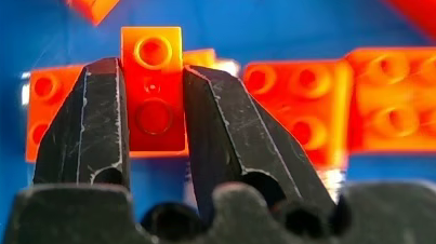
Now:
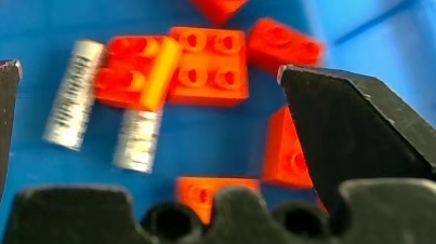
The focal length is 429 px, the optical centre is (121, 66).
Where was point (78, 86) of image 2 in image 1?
hidden
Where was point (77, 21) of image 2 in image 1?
[240, 38]
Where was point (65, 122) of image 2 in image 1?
hidden
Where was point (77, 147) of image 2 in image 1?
hidden
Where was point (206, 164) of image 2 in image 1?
hidden
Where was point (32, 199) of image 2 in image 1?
on the gripper
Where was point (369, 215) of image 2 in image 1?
on the gripper
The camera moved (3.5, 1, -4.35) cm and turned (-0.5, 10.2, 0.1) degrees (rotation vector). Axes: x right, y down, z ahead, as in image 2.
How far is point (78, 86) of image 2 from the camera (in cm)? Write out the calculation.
Match in image 1: hidden, so can't triangulate
Estimated depth ~ 17.4 cm
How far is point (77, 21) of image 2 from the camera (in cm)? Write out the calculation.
Match in image 1: (240, 38)
Lens distortion: small
Without the rotation = (240, 38) rotated by (0.5, -10.2, -0.1) degrees = (161, 35)
Shift in x = 161 - 77 = 84 px
Pixels from centre = 161 - 121 = 40 px
Depth = (focal length * move right - pixels from centre * move ahead) / shift = (429 * 3.5 - 40 * (-4.35)) / 84 = (1501.5 - (-174)) / 84 = 1675.5 / 84 = 19.9 cm
